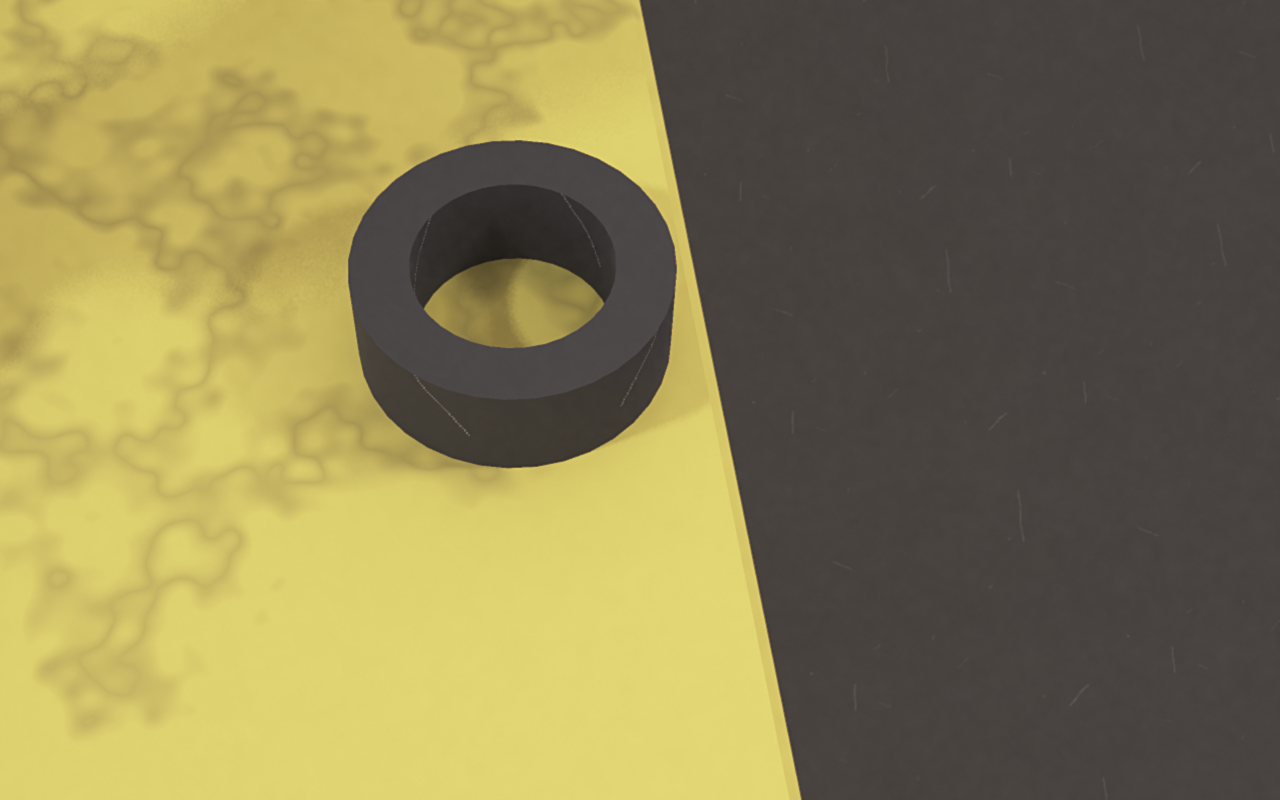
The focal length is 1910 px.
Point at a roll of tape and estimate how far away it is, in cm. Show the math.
Pixel: (501, 222)
Opposite edges: (512, 140), (512, 467)
Size in pixels = 467 − 140 = 327 px
Actual size ≈ 5.4 cm
Distance from the camera = focal length × actual size ÷ size in pixels = 1910 × 5.4 ÷ 327 = 31.5 cm
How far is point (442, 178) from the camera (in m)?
0.304
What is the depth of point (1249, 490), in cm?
106.1
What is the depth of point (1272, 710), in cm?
98.7
